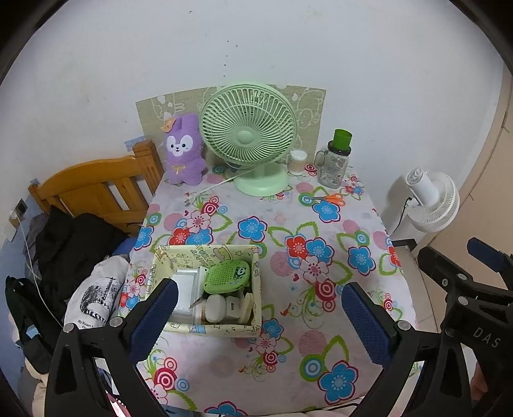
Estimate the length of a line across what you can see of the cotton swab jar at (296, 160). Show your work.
Real span ≈ 8.7 cm
Edges: (294, 175), (298, 149)
Apparent span = √((298 - 294)² + (175 - 149)²) = 26 px
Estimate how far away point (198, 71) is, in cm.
41.7
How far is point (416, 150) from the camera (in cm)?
62.2
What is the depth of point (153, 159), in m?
0.580
